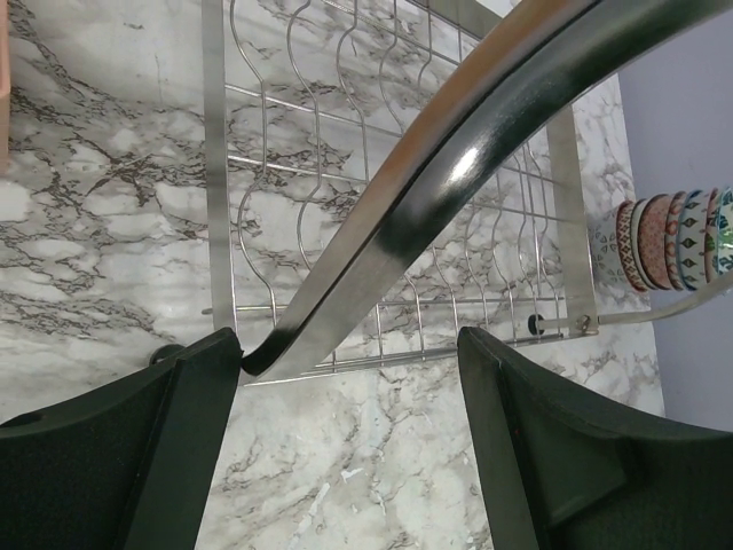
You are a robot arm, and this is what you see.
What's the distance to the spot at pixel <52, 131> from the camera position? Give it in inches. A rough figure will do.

9

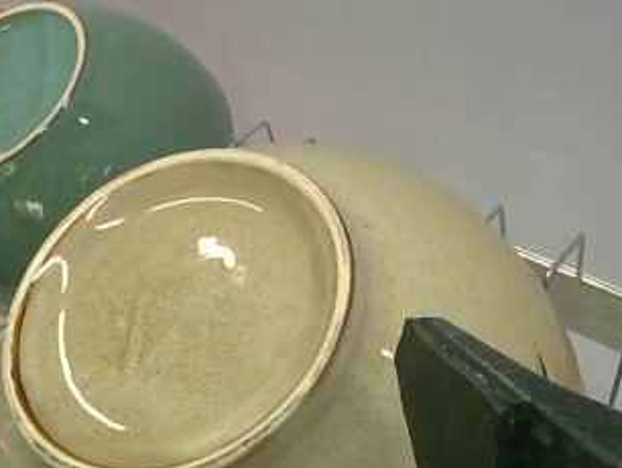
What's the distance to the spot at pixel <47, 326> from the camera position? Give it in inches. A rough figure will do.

8

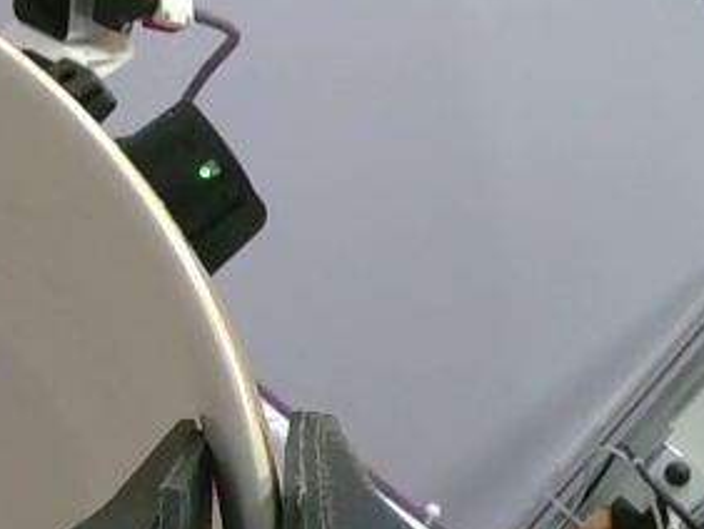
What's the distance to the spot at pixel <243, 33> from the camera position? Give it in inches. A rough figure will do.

31

